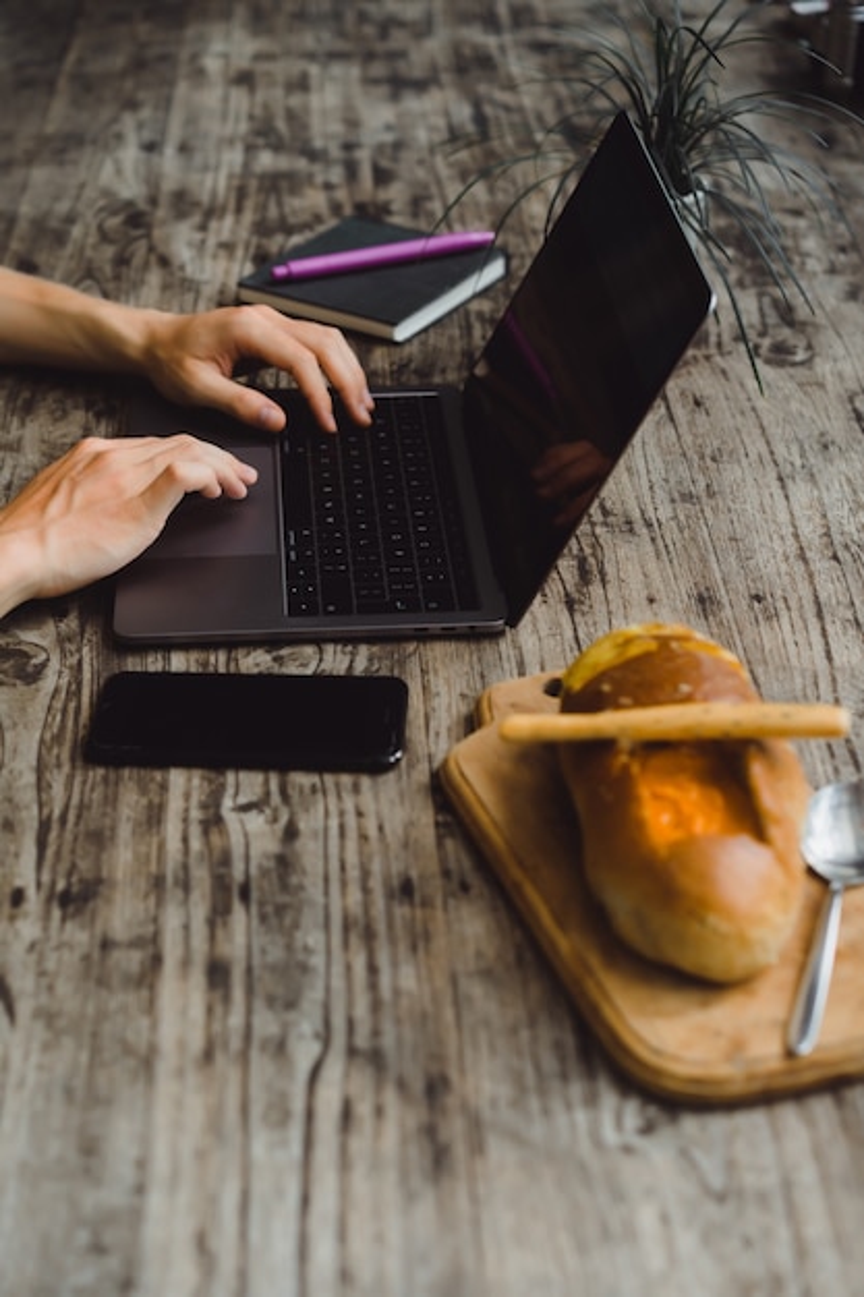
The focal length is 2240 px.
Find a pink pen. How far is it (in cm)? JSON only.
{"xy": [384, 255], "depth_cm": 152.3}
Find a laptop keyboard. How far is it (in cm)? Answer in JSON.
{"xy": [373, 516], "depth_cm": 126.4}
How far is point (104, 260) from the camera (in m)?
1.578
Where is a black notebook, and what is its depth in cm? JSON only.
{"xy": [376, 286], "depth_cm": 150.4}
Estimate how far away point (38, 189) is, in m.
1.678
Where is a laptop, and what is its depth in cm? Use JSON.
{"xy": [442, 454], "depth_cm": 132.4}
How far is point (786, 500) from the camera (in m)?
1.321
